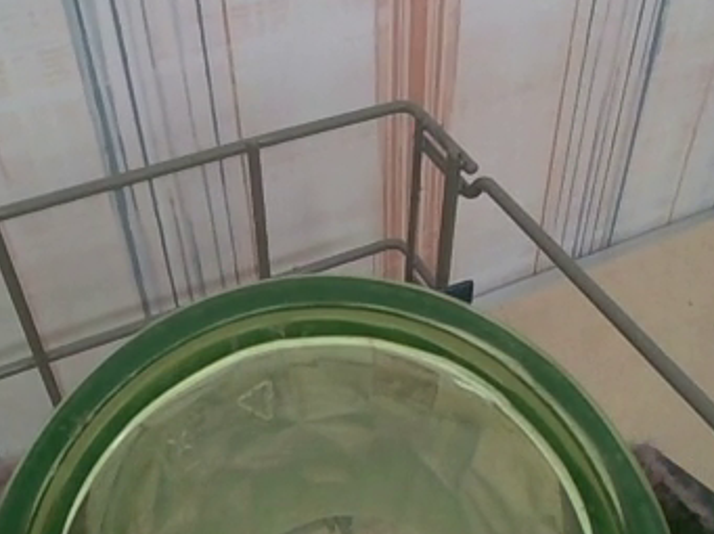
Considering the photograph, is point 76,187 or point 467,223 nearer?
point 76,187

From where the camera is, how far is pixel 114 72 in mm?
300

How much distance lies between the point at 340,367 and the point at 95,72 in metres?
0.249

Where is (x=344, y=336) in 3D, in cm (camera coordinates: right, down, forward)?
(-0.1, 0.7, 8.0)

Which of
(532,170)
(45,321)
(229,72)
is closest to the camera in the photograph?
(229,72)

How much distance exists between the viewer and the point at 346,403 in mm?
84

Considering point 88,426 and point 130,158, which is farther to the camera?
point 130,158

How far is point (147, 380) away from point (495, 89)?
33.9 cm

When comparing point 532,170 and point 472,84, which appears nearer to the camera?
point 472,84

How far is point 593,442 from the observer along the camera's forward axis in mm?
81

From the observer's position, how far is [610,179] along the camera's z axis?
1.551 feet

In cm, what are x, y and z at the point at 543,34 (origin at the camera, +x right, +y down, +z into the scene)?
(8.8, -11.0, 38.4)

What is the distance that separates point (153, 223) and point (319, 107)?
8.8cm

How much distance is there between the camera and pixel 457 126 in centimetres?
39.6

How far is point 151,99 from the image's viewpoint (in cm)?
31.5

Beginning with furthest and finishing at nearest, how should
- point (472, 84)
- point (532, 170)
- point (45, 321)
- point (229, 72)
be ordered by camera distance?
1. point (532, 170)
2. point (472, 84)
3. point (45, 321)
4. point (229, 72)

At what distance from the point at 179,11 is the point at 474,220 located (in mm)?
207

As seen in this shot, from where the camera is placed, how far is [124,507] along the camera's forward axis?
8.2 centimetres

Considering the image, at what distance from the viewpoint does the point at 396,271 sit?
439 mm

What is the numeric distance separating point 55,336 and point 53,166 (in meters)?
0.088

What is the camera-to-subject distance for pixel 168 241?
1.185ft

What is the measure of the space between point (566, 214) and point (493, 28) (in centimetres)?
14.6

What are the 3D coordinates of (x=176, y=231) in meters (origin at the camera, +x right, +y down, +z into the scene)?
(-0.080, -0.016, 0.359)
